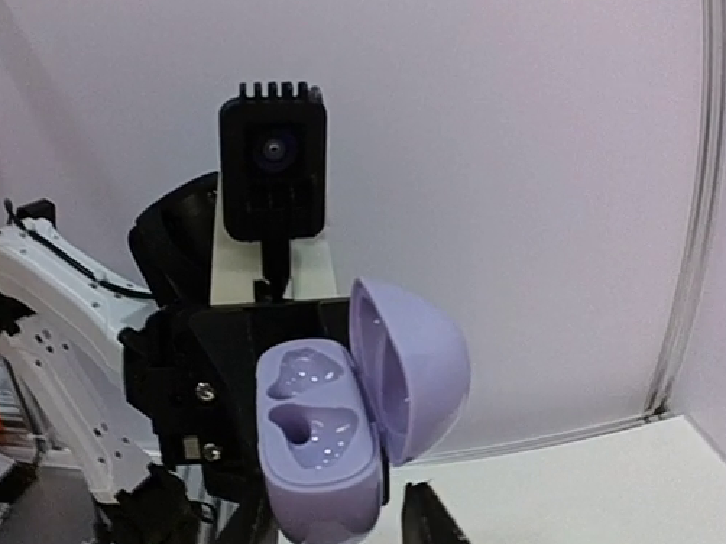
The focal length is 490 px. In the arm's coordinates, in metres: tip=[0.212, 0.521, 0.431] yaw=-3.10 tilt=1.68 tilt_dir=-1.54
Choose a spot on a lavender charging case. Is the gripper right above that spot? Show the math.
Lavender charging case: pixel (336, 405)
Spot straight below the gripper: (339, 506)
Error right in the image ≈ 0.001 m
Error up in the image ≈ -0.002 m
Image right, in the arm's axes = (cos(yaw), sin(yaw)) = (cos(-3.10), sin(-3.10)) = (-0.999, -0.042)
Image up, in the arm's axes = (-sin(yaw), cos(yaw)) = (0.042, -0.999)
Move = error right × image right + error up × image up = 0.001 × (-0.999, -0.042) + (-0.002) × (0.042, -0.999) = (-0.001, 0.002) m
Goal = tip + move = (0.212, 0.521) + (-0.001, 0.002) = (0.211, 0.523) m
Length of the move = √((-0.001)² + 0.002²) = 0.002 m
Lined up (within 0.02 m)? 0.002 < 0.02, so yes
